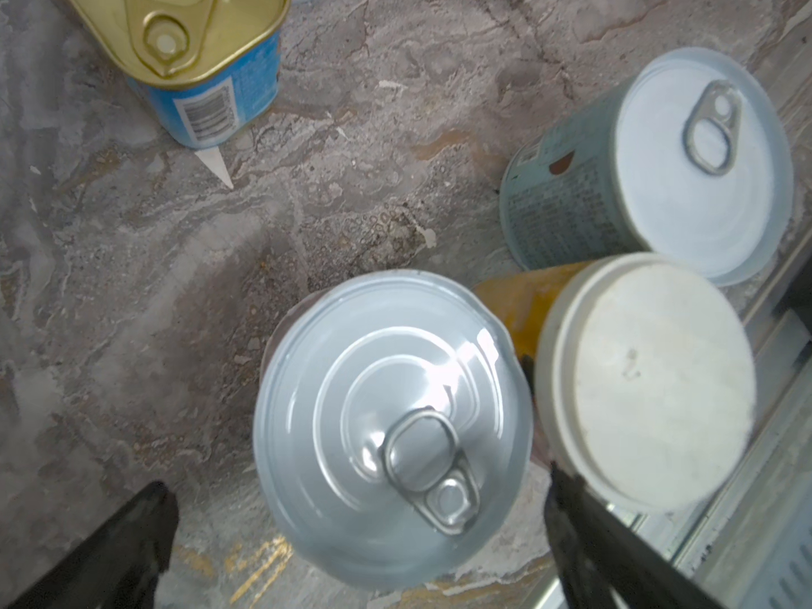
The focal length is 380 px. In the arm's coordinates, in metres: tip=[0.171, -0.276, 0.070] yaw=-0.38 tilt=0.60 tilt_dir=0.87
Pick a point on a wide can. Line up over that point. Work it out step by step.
Wide can: pixel (662, 171)
Where the gripper would land: (352, 499)
Offset right in the picture ~ 0.102 m
Offset up in the picture ~ 0.087 m
Picture right, in the arm's axes = (cos(yaw), sin(yaw)) = (cos(-0.38), sin(-0.38)) = (0.929, -0.371)
Picture up, in the arm's axes = (-sin(yaw), cos(yaw)) = (0.371, 0.929)
Move = offset right * picture right + offset up * picture up = 0.102 * (0.929, -0.371) + 0.087 * (0.371, 0.929) = (0.127, 0.043) m
Goal = tip + move = (0.171, -0.276) + (0.127, 0.043) = (0.298, -0.233) m
Length of the move = sqrt(0.127**2 + 0.043**2) = 0.134 m
Lined up to begin with (within 0.02 m)? 0.134 >= 0.02, so no
